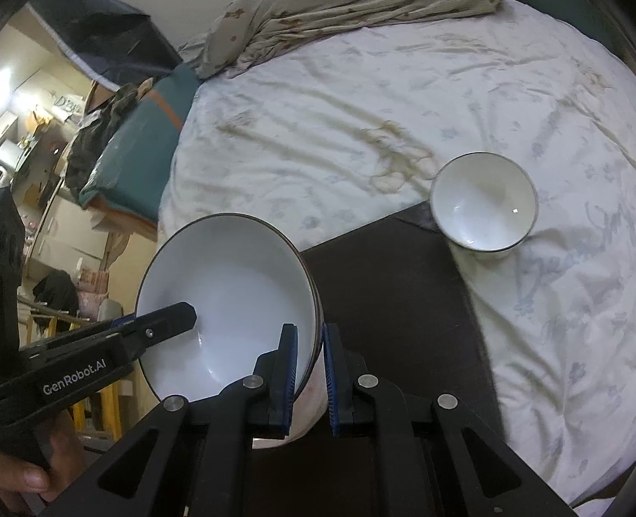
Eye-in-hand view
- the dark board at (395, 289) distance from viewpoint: 27 centimeters
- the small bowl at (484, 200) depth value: 25 centimeters
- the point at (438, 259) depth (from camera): 26 centimeters
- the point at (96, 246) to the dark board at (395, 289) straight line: 275 centimeters
